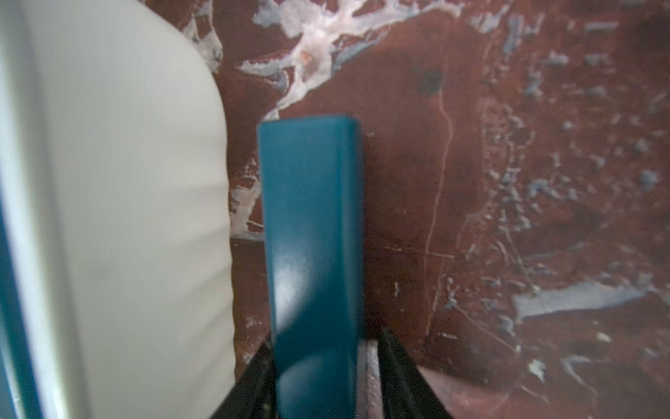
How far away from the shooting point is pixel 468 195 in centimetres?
8.1

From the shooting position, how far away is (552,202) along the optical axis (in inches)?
2.98

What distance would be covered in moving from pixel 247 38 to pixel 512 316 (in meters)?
0.137

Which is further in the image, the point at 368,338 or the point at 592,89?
the point at 368,338

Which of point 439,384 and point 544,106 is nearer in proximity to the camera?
point 544,106

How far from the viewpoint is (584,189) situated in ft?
0.240

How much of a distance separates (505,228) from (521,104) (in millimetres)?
36

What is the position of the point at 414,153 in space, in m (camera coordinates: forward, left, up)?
(0.083, -0.028, 0.018)

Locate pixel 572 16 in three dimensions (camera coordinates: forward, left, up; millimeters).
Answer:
(67, -66, 50)

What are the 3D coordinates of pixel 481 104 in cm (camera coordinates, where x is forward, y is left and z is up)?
(7.6, -4.6, 3.1)

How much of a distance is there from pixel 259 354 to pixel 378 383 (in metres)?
0.057

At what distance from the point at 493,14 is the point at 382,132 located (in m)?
0.044

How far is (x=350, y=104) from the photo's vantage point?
8.6 centimetres

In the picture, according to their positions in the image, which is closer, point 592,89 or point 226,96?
point 592,89

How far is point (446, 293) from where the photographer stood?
8.9 cm

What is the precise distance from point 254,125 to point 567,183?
4.31 inches

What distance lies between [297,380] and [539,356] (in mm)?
84

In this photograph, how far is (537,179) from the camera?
0.076 m

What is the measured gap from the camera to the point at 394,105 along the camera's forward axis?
0.082 metres

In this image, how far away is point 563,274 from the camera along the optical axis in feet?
0.258

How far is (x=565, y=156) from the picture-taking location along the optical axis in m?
0.073
